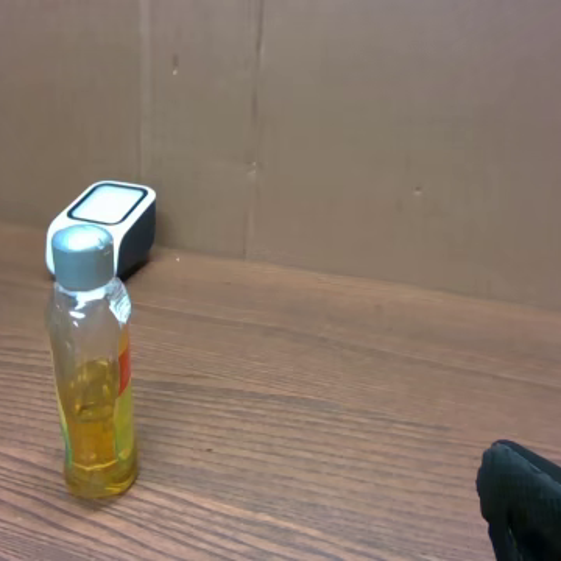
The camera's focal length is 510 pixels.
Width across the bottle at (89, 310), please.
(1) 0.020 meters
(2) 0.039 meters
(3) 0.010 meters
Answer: 2
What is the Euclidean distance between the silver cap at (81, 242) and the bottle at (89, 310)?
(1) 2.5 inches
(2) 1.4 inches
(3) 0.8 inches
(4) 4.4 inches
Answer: 2
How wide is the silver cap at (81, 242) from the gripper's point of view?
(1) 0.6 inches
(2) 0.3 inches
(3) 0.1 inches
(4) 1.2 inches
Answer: 4
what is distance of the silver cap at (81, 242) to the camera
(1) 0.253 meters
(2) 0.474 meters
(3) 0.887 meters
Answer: 1
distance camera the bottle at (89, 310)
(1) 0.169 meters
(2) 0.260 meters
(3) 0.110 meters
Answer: 2
